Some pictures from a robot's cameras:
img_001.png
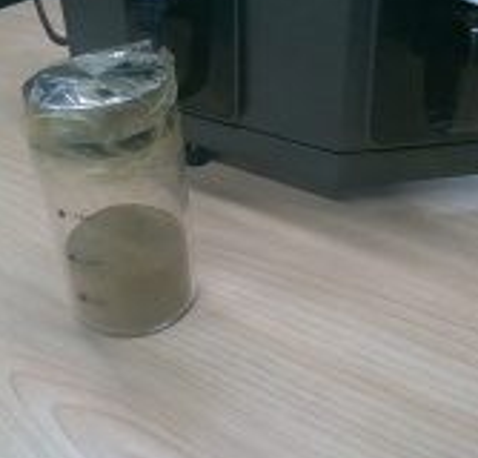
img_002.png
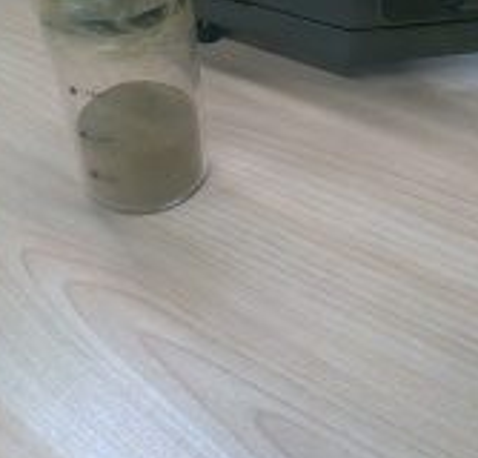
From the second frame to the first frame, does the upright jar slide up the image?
no
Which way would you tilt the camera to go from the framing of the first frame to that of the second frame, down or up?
down
